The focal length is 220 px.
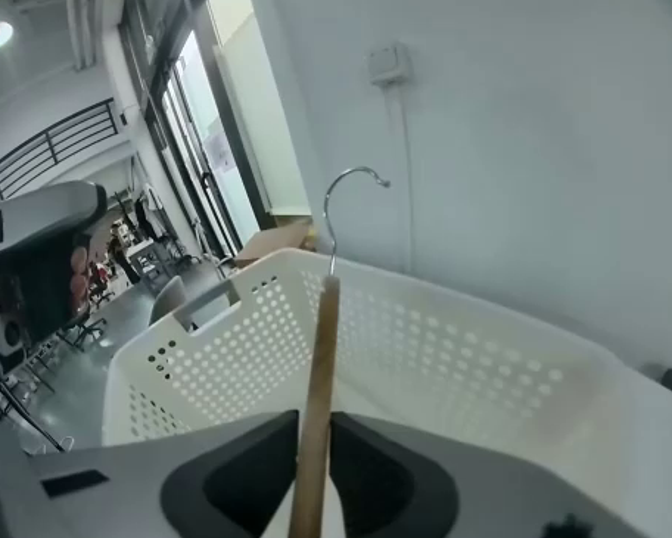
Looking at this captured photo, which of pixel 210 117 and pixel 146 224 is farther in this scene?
pixel 146 224

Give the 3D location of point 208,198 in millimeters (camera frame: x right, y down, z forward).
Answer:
(-1320, -784, 2114)

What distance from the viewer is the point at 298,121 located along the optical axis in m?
0.64

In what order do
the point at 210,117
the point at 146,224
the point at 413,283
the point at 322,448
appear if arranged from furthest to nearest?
the point at 146,224 > the point at 210,117 > the point at 413,283 > the point at 322,448

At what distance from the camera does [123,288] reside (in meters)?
2.88

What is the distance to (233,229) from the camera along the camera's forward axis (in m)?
2.19

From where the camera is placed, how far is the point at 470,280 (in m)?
0.54

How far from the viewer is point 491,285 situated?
1.644 ft

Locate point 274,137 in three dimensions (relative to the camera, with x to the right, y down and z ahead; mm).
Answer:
(-349, -799, 1237)

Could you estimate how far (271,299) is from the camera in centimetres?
29.2

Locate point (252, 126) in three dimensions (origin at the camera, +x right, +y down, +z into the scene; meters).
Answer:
(-0.524, -0.963, 1.314)

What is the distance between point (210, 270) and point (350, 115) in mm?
3027

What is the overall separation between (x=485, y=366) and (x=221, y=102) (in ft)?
6.24

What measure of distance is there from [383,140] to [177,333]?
589mm

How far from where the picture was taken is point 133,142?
2.47m

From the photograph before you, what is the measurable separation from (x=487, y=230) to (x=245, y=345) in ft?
1.76

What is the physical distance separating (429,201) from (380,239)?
0.20 metres

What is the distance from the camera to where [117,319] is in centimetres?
234.1

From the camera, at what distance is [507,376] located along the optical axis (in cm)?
13.4

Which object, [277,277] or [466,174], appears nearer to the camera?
[277,277]

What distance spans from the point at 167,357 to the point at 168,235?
3794 millimetres

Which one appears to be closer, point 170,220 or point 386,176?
point 386,176

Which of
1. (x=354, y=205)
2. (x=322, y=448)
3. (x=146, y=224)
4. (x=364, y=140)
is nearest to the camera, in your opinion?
(x=322, y=448)
